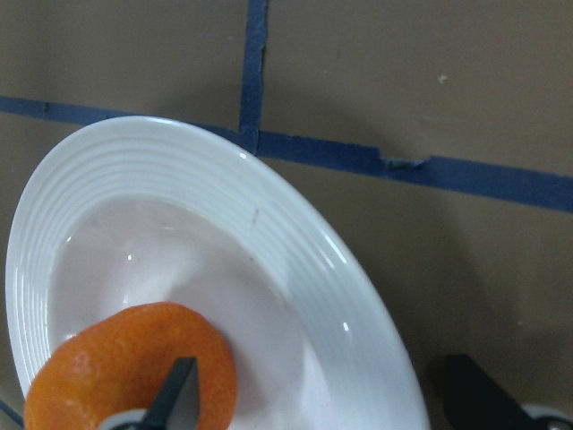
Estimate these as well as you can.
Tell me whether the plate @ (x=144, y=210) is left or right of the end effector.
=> Left
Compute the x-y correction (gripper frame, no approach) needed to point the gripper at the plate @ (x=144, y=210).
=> Left: 7.0 cm, up: 5.8 cm
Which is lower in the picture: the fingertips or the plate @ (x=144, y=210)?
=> The fingertips
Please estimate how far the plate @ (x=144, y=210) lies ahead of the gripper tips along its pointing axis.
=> 1.6 cm
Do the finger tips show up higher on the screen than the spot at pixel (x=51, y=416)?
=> Yes
